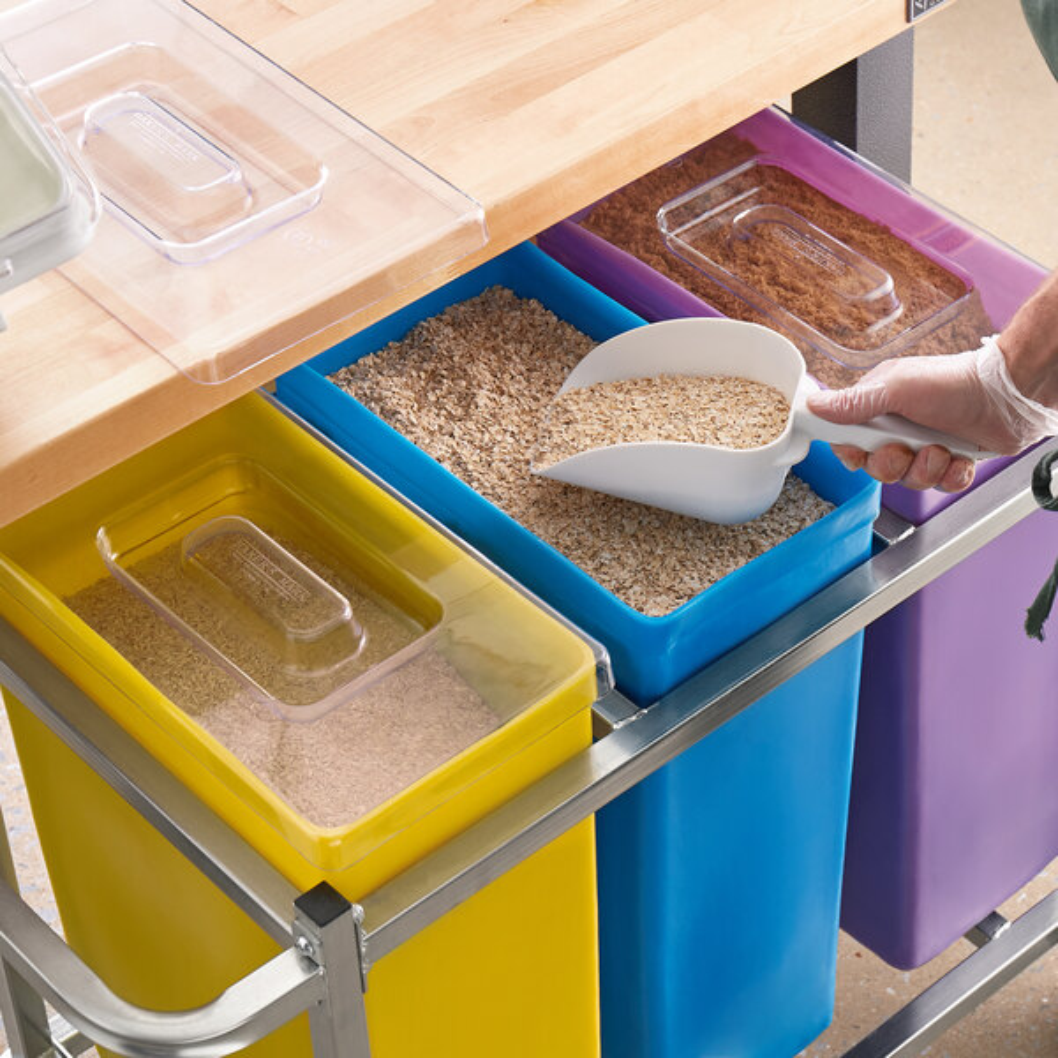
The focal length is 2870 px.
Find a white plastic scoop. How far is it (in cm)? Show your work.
Location: (706, 462)
Endpoints: (533, 469), (988, 455)
Size in the image = √((988 − 533)² + (469 − 455)²) = 455 px
True size ≈ 28.8 cm
Depth = focal length × true size ÷ size in the image = 2870 × 28.8 ÷ 455 = 181.7 cm
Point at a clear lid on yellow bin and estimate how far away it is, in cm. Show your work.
Location: (323, 640)
Endpoints: (69, 529), (535, 741)
Size in the image = √((535 − 69)² + (741 − 529)²) = 512 px
True size ≈ 31.3 cm
Depth = focal length × true size ÷ size in the image = 2870 × 31.3 ÷ 512 = 175.5 cm
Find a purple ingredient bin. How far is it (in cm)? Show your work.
Location: (854, 194)
Endpoints: (543, 233), (1037, 283)
Size in the image = √((1037 − 543)² + (283 − 233)²) = 497 px
True size ≈ 35.1 cm
Depth = focal length × true size ÷ size in the image = 2870 × 35.1 ÷ 497 = 202.7 cm
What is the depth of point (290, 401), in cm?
190.6
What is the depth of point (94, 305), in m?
1.644
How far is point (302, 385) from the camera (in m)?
1.882
